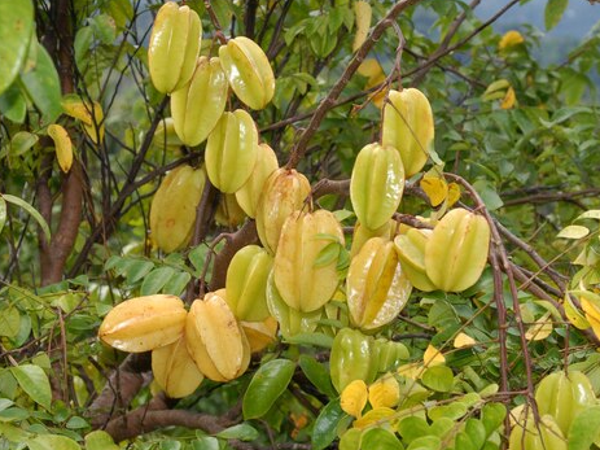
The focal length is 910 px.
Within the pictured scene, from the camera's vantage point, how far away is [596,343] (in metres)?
1.09

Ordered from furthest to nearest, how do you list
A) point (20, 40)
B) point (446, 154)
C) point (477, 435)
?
point (446, 154), point (477, 435), point (20, 40)

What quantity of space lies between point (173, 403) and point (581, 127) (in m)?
1.09

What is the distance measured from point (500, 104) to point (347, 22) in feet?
2.99

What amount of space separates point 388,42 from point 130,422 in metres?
1.11

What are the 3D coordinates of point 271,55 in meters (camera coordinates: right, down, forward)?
(-0.06, -0.38, 2.04)

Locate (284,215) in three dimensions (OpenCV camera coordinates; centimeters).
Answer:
(-2, -1, 120)

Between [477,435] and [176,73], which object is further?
[176,73]

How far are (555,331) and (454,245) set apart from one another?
1.30 feet

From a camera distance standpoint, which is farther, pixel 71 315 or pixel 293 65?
pixel 293 65

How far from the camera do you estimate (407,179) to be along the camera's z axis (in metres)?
1.33

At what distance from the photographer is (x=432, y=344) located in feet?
4.08

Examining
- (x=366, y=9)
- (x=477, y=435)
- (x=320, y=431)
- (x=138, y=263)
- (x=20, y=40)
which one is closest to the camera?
(x=20, y=40)

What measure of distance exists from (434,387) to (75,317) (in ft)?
2.20

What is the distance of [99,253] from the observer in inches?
89.7

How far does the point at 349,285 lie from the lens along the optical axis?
114 cm

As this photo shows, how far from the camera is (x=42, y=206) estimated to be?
6.72ft

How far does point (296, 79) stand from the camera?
1881mm

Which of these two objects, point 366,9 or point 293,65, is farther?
point 293,65

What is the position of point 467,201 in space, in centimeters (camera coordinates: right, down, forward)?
(36, -5, 198)

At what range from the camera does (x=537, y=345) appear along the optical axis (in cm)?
146

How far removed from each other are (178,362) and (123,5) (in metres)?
0.94

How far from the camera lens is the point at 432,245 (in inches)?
43.6
